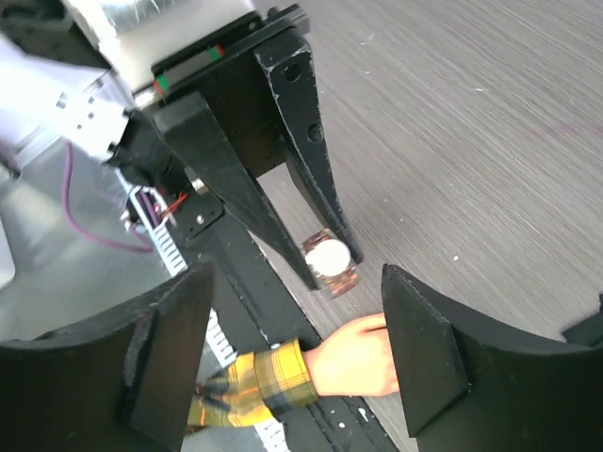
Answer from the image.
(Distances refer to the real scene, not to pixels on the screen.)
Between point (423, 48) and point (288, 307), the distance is 423 mm.
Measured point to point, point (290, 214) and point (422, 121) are 224 mm apart.
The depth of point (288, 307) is 480 mm.
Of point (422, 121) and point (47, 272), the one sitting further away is point (47, 272).
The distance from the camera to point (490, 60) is 509 mm.
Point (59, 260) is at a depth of 600 mm.
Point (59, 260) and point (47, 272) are 28 mm apart.
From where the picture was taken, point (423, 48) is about 543 mm away.
